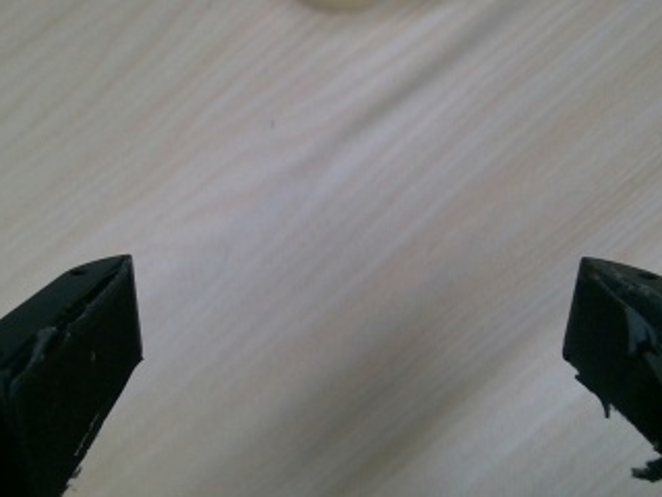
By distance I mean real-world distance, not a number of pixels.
- the spot at (x=303, y=108) → the spot at (x=205, y=351) length: 4.5 inches
- point-to-point distance the spot at (x=325, y=143)–the spot at (x=5, y=25): 7.7 inches
- the spot at (x=325, y=143) depth value: 7.7 inches
